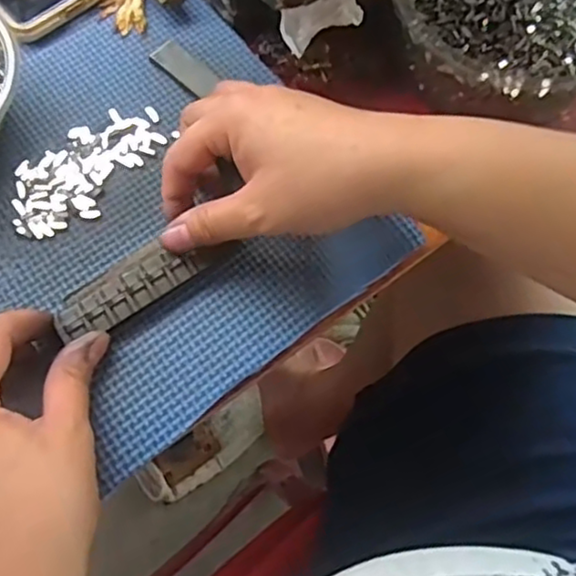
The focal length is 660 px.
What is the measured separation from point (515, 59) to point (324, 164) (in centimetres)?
17.2

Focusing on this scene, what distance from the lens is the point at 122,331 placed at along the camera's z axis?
31.6 centimetres

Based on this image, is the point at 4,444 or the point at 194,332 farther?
the point at 194,332

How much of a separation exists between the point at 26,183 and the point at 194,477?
78.8cm

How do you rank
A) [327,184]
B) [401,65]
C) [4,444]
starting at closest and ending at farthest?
[4,444]
[327,184]
[401,65]

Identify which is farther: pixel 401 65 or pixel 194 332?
pixel 401 65

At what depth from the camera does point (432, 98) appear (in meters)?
0.392

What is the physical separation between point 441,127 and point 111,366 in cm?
18.3

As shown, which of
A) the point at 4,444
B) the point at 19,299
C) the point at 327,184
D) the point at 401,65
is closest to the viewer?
the point at 4,444

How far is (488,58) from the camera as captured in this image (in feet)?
1.234

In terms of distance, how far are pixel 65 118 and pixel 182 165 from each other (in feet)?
0.306

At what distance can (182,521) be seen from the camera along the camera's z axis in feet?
3.390

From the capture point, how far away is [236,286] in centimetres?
33.4

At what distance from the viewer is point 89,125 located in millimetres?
348

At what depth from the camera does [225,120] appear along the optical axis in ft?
0.935

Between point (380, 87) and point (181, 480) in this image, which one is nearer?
point (380, 87)

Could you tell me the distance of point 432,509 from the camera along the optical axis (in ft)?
1.741

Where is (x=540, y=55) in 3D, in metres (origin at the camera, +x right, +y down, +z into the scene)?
(0.138, -0.129, 0.373)

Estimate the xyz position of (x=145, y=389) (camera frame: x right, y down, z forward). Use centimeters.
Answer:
(-6.8, 4.8, 31.1)

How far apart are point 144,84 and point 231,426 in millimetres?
784

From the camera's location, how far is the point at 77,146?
34.2 centimetres

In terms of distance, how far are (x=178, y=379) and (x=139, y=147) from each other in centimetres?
12.8

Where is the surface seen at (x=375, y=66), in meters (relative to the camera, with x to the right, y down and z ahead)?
(0.052, -0.133, 0.393)
